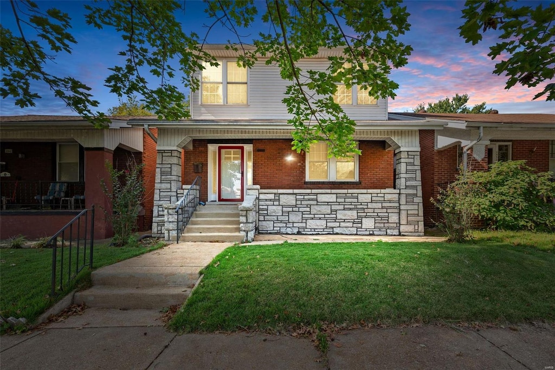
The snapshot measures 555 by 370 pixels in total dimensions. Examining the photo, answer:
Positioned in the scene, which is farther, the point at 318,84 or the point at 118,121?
the point at 118,121

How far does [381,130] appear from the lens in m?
8.96

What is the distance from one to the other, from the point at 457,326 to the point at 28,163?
14042 mm

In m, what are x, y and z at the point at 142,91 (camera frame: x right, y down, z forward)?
(-2.26, -1.57, 4.68)

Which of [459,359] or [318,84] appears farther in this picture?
[318,84]

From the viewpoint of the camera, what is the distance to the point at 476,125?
8.42m

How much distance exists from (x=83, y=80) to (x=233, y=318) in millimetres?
4404

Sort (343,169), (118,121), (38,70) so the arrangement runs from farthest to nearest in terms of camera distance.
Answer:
(343,169) → (118,121) → (38,70)

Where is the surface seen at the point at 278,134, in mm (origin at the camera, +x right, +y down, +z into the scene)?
(45, -1675, 9305)

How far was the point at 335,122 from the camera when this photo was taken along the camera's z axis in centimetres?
526

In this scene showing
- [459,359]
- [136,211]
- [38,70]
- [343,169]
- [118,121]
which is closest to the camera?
[459,359]

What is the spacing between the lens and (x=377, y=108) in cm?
1014

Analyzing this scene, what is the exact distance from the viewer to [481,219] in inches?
395

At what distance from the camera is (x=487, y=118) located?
1163cm

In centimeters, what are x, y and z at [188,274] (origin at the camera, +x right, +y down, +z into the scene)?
(-140, 141, 440)

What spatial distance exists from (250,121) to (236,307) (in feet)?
21.4

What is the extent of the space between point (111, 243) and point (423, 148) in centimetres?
1171

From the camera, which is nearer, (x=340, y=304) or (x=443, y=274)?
(x=340, y=304)

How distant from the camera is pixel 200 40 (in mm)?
5312

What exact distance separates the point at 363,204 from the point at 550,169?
28.0 ft

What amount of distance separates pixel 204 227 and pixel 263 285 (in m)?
4.54

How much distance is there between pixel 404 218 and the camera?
8.88 m

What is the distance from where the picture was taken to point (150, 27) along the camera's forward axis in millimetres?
4789
